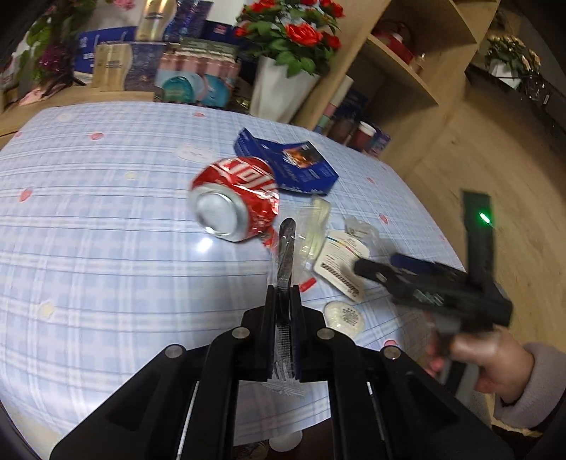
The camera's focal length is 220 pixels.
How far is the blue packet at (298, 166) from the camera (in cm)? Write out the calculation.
Physical span ≈ 17.3 cm
Opposite edges: (234, 153), (337, 174)
Span in pixels = √((337 - 234)² + (174 - 153)²) = 105 px
Depth = focal length × physical span / span in pixels = 220 × 17.3 / 105 = 36.2 cm
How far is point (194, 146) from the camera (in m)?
0.314
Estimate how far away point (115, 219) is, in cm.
18.0
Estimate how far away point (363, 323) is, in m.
0.214
